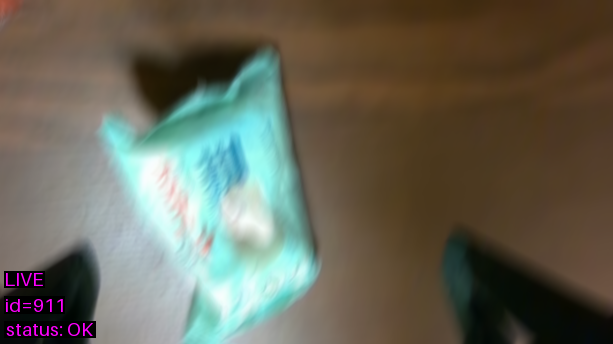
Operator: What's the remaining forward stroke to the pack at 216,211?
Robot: roughly 4.9 centimetres
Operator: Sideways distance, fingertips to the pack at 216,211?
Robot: 1.7 centimetres left
